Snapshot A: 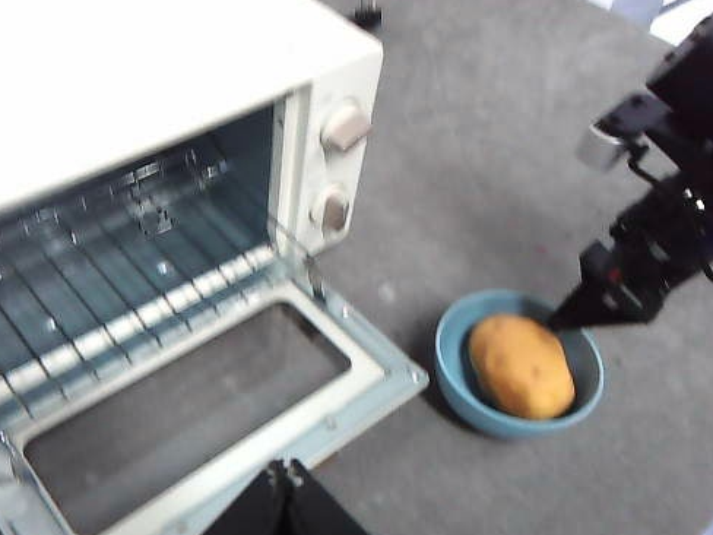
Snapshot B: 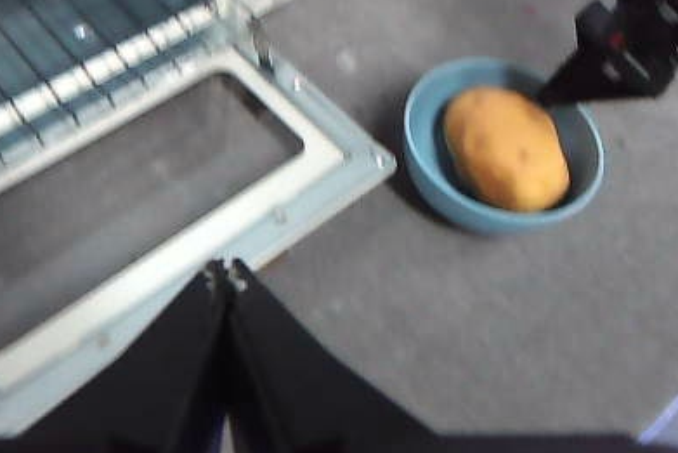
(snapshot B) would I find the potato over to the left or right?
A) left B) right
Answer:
B) right
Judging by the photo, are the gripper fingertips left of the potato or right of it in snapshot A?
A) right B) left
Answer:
B) left
